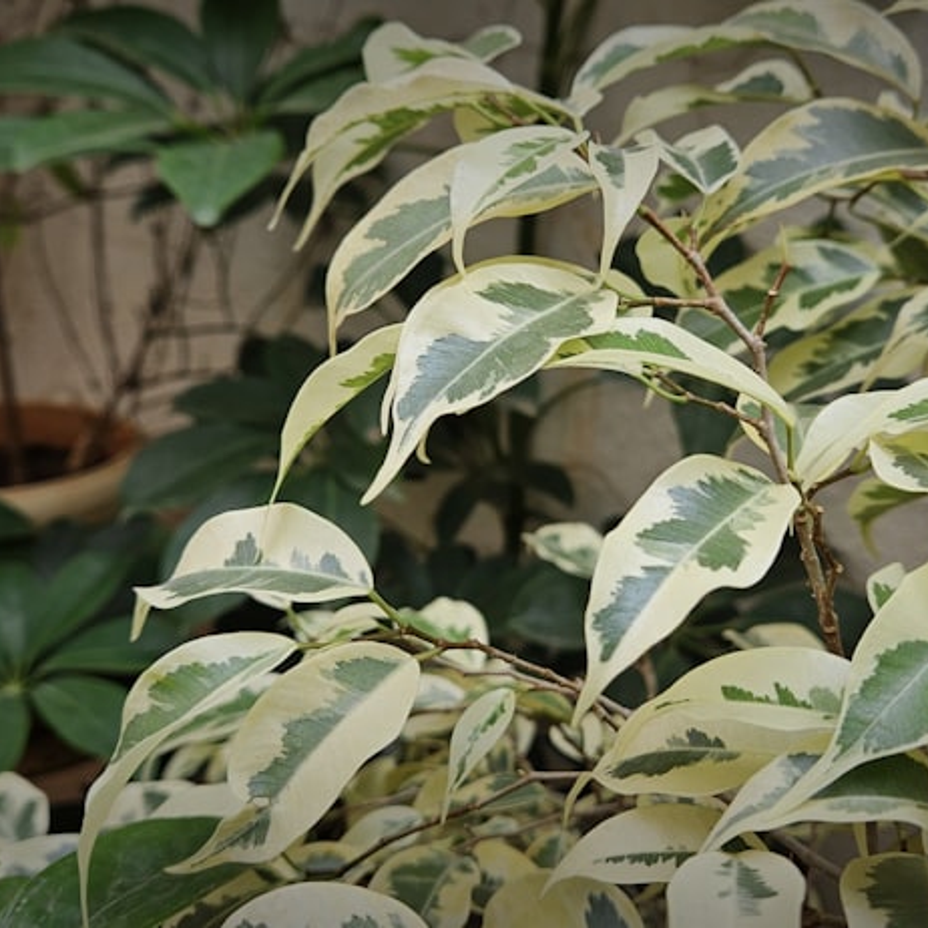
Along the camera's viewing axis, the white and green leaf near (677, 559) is 373 mm out.
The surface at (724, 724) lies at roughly 423 mm from the camera.
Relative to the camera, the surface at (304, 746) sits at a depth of 414 mm.
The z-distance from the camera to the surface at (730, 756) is 424 mm.
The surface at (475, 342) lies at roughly 386 mm from the camera.
